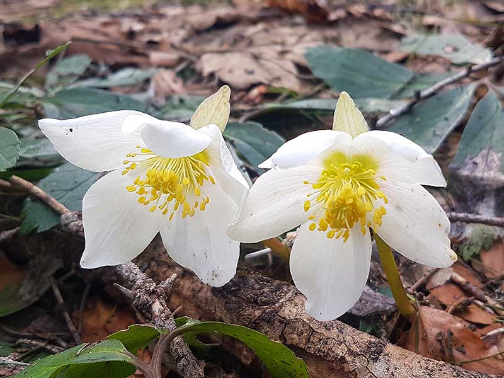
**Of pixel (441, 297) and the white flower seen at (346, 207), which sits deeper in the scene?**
Pixel (441, 297).

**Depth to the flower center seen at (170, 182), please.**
About 18.1 centimetres.

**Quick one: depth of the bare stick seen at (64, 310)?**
About 20.3 centimetres.

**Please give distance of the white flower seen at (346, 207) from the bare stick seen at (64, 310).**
About 9.9 centimetres.

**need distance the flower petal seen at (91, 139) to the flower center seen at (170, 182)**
About 2.6 centimetres.

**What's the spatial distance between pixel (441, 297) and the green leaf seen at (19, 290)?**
About 13.9 centimetres.

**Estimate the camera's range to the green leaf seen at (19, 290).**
About 20.7 centimetres.

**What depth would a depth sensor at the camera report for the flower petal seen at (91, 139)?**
About 17.9 centimetres.

